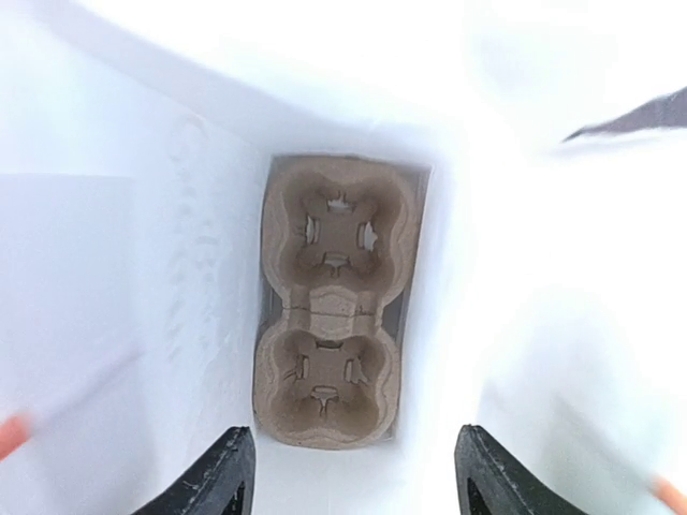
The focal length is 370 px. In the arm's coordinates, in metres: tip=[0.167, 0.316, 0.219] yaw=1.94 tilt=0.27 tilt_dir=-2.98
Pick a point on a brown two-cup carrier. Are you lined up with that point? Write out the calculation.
Brown two-cup carrier: pixel (333, 306)
Spot straight below the gripper: (339, 301)
Gap right in the image ≈ -0.005 m
Gap up in the image ≈ -0.004 m
Image right, in the arm's axes = (cos(yaw), sin(yaw)) = (cos(1.94), sin(1.94)) = (-0.361, 0.933)
Image up, in the arm's axes = (-sin(yaw), cos(yaw)) = (-0.933, -0.361)
Move = gap right × image right + gap up × image up = -0.005 × (-0.361, 0.933) + (-0.004) × (-0.933, -0.361) = (0.006, -0.003) m
Target = tip + move = (0.167, 0.316) + (0.006, -0.003) = (0.173, 0.313) m
Length of the move = √(0.006² + (-0.003)²) = 0.007 m
Lined up (within 0.02 m)? 0.007 < 0.02, so yes
